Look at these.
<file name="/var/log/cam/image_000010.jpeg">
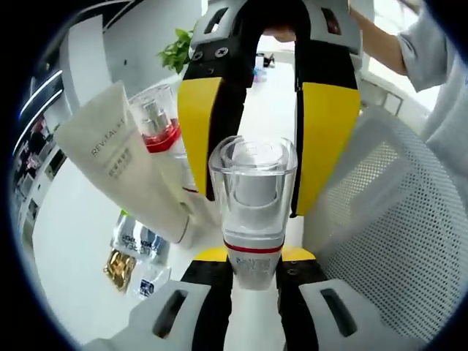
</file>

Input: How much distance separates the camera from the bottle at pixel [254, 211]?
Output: The depth is 0.055 meters.
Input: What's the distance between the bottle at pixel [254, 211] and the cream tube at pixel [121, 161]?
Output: The distance is about 0.087 meters.
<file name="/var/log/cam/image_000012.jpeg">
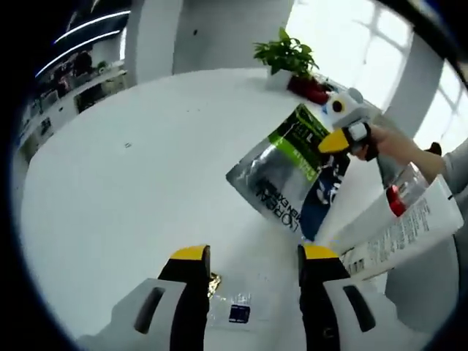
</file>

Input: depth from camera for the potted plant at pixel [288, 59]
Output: It's 0.584 meters away.
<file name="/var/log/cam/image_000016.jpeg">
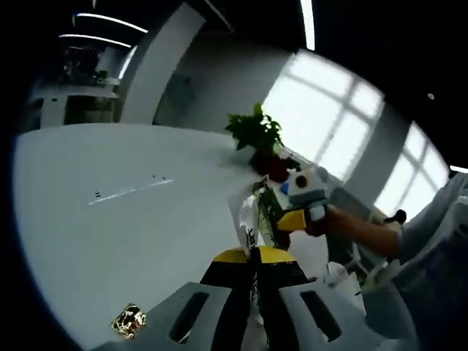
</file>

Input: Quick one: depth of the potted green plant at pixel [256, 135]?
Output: The camera is 0.871 meters from the potted green plant at pixel [256, 135].
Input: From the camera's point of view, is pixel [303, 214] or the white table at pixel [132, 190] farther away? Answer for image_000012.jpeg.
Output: The white table at pixel [132, 190] is the more distant one.
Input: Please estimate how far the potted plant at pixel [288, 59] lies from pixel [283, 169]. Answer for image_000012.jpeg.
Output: I get 0.753 meters.
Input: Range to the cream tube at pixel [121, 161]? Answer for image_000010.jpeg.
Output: Somewhere near 0.072 meters.
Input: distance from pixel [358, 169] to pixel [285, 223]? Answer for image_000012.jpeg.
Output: About 0.377 meters apart.
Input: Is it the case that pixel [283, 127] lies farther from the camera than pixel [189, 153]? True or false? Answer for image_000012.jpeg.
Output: false
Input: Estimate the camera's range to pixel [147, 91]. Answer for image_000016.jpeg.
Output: I'd estimate 1.757 meters.
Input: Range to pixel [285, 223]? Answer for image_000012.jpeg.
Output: It's roughly 0.147 meters from the lens.
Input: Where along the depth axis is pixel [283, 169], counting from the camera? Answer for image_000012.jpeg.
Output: 0.158 meters from the camera.
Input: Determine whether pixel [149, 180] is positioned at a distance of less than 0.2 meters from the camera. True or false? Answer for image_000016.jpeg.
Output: false
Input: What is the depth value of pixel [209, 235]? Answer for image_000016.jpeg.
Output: It's roughly 0.337 meters from the lens.
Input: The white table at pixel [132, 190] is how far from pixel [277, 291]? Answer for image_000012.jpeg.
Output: About 0.254 meters, straight-line.
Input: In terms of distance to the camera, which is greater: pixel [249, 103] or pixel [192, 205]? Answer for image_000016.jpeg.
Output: It's pixel [249, 103].
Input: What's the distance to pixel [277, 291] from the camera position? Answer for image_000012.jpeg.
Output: It's 0.149 meters away.
